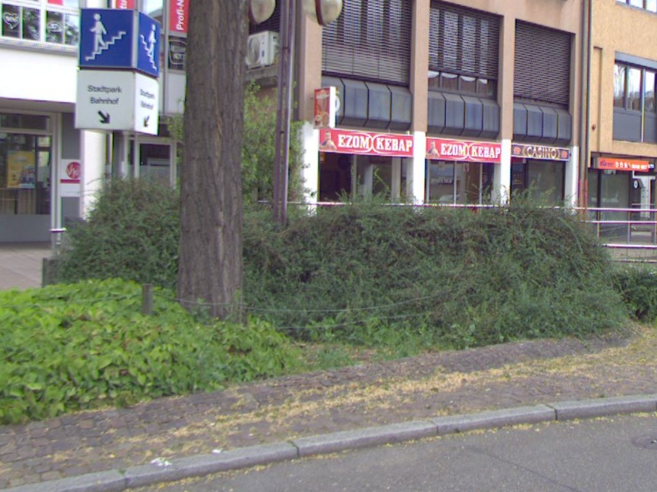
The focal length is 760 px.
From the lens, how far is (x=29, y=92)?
16.5 meters

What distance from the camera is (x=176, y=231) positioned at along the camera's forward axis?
678 centimetres

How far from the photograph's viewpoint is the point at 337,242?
29.2 ft

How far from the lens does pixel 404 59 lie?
1909 cm

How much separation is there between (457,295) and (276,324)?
230 centimetres

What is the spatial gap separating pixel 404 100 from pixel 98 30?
10.5 meters

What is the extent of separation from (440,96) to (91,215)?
12.3 meters

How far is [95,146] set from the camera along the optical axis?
1731 centimetres

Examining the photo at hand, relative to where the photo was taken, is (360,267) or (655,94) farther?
(655,94)

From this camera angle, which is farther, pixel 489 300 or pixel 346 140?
pixel 346 140

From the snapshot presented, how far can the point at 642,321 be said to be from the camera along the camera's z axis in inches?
340

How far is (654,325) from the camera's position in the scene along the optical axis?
8284 mm

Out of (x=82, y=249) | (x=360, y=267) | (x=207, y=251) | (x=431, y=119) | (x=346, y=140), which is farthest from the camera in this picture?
(x=431, y=119)

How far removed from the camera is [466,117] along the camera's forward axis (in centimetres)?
2024

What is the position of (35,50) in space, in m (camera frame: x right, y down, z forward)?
(-6.07, -3.97, 16.52)

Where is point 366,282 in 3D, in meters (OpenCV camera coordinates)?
(0.42, 0.38, 8.25)

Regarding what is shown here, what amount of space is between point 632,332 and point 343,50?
472 inches

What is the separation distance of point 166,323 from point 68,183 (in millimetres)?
14867

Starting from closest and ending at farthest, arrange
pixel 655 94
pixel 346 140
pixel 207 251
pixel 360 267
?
pixel 207 251 → pixel 360 267 → pixel 346 140 → pixel 655 94

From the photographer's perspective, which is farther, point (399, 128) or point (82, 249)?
point (399, 128)

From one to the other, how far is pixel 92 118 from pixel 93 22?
1.15 meters

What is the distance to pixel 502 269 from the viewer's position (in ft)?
26.7

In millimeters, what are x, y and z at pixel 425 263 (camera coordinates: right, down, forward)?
(1105, 190, 8546)
